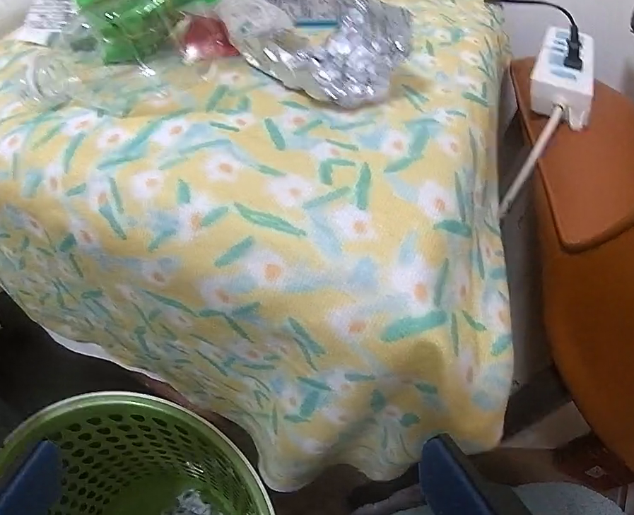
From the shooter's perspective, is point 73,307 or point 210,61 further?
point 73,307

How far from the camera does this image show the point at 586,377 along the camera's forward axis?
8.71 inches

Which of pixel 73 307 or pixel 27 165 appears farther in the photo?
pixel 73 307

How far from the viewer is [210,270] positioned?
0.17 meters

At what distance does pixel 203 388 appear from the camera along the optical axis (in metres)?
0.28

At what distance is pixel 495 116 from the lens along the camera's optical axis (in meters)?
0.26

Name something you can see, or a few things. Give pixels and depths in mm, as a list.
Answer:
- power strip (562, 72): 330 mm
- green wrapper (134, 11): 205 mm
- yellow floral cloth (240, 220): 161 mm

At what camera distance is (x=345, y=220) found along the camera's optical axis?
0.16 metres

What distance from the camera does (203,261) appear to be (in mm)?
165

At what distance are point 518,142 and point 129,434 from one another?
474mm

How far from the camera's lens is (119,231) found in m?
0.17

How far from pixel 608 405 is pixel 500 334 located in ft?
0.36

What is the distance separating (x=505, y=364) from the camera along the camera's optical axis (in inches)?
6.42

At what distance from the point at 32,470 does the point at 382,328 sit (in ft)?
0.39

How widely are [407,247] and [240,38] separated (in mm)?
159

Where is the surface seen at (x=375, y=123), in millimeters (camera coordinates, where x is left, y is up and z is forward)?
(-30, 66, 207)

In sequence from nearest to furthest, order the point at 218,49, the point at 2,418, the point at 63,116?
the point at 63,116
the point at 218,49
the point at 2,418

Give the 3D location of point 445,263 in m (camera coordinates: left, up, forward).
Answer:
(-0.050, -0.001, 0.163)
